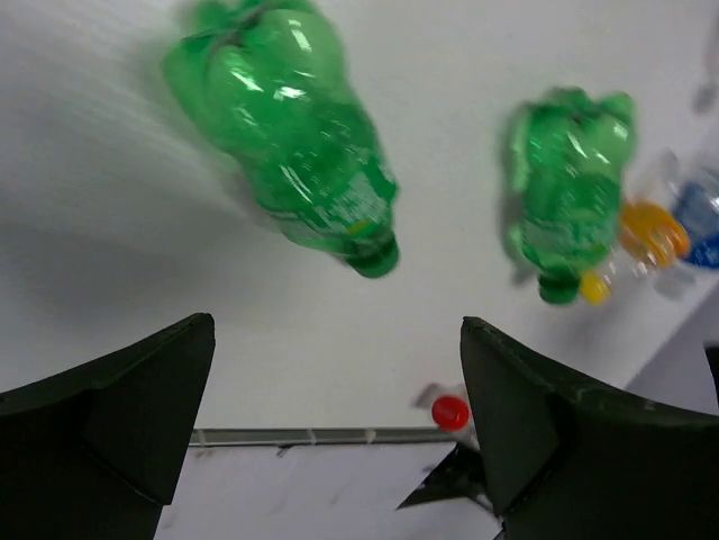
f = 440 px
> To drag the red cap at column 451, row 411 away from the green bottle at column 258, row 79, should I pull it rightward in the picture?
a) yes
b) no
a
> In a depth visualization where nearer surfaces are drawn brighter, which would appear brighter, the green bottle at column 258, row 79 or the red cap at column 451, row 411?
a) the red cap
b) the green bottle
b
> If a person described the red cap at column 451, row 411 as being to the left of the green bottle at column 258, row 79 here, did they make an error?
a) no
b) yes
b
